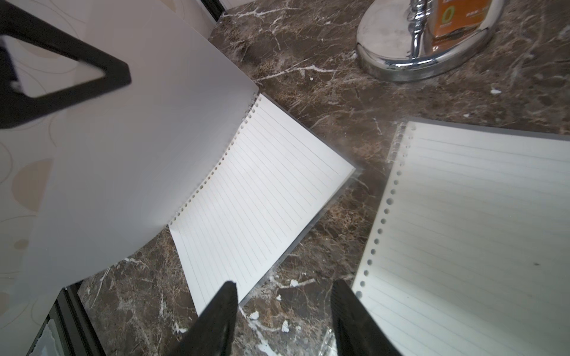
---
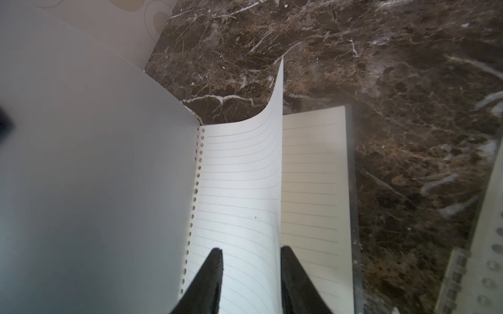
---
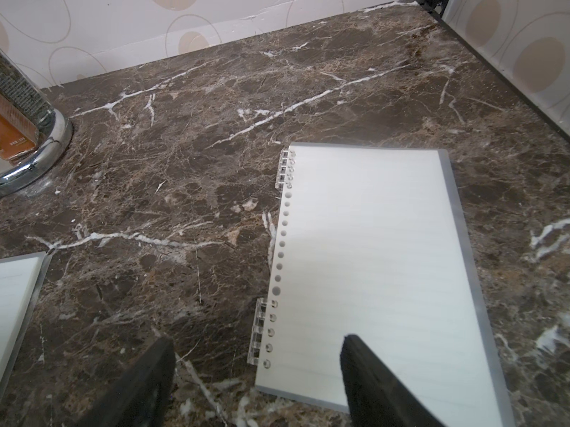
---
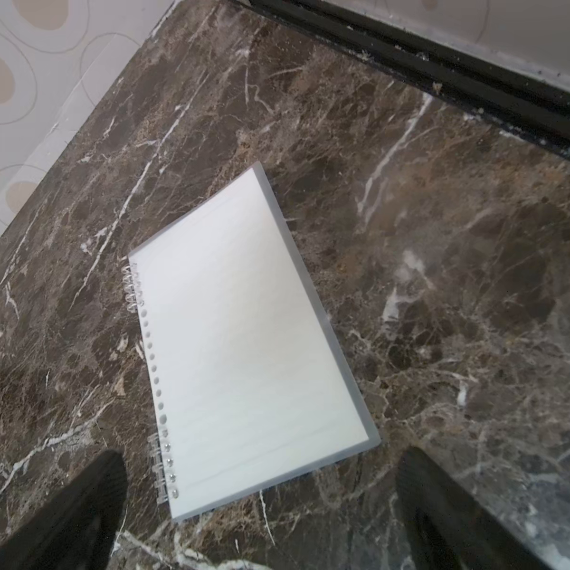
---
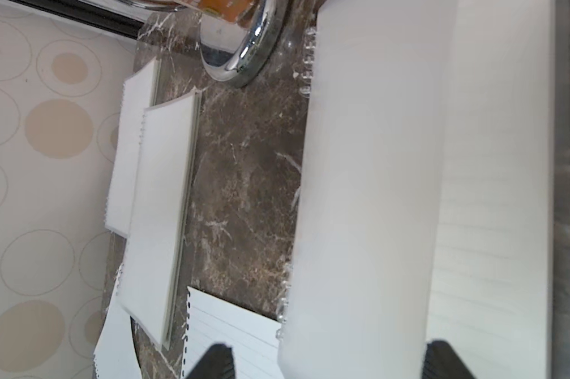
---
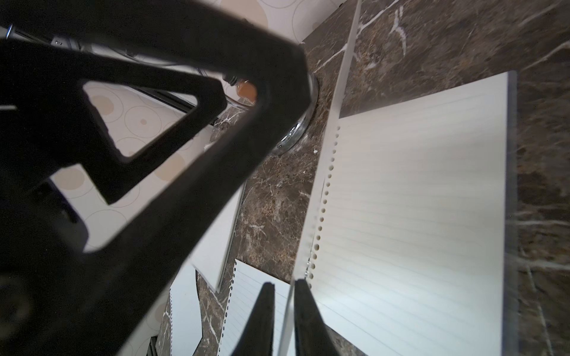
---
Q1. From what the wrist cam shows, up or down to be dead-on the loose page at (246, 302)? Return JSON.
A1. {"answer": "down"}

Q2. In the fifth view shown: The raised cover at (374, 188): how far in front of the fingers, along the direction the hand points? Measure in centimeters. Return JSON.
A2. {"answer_cm": 10.8}

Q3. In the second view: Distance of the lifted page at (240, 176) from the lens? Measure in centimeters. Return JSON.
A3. {"answer_cm": 21.2}

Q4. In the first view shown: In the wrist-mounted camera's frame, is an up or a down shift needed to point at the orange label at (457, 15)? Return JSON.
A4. {"answer": "up"}

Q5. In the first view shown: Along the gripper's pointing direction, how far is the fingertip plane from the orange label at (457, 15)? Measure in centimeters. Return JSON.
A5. {"answer_cm": 16.7}

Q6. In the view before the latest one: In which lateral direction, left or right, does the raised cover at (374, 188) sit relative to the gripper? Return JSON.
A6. {"answer": "right"}

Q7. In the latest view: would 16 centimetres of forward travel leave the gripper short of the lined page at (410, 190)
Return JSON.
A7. {"answer": false}

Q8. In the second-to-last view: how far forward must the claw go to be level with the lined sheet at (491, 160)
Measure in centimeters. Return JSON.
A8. {"answer_cm": 7.6}

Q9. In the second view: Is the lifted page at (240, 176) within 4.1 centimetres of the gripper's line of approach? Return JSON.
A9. {"answer": true}

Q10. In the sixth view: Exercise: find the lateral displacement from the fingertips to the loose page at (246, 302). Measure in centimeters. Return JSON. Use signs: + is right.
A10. {"right_cm": -5.7}

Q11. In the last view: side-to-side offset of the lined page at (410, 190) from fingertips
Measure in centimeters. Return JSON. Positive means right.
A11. {"right_cm": 10.6}

